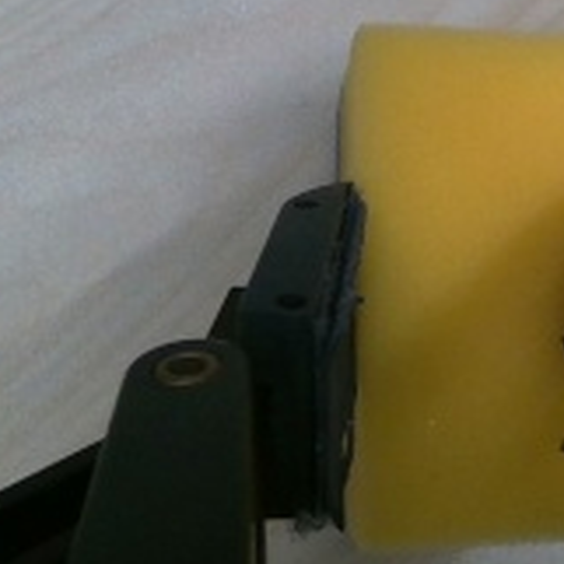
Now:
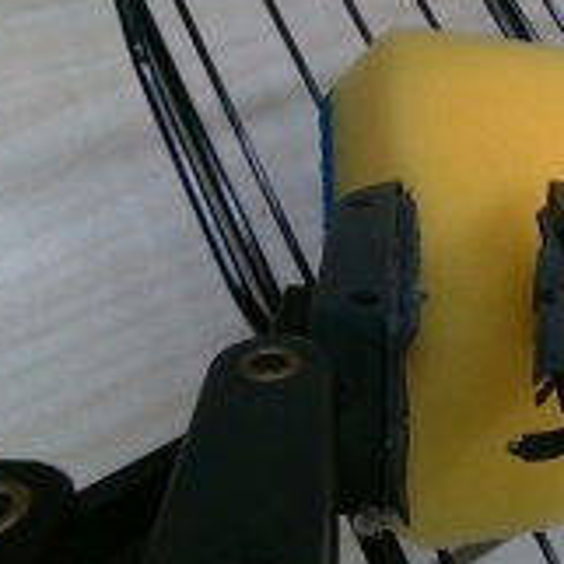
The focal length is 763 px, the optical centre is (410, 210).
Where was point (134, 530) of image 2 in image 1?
on the gripper
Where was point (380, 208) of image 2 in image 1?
on the gripper
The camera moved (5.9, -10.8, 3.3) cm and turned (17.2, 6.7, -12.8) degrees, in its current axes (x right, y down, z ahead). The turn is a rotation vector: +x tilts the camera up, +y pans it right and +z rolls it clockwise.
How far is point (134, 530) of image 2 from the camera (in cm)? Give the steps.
In image 1: it moves with the camera, so can't triangulate
Depth by eye: about 6.7 cm
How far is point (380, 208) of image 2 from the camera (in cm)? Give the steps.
In image 1: it moves with the camera, so can't triangulate
Depth by eye: about 9.7 cm
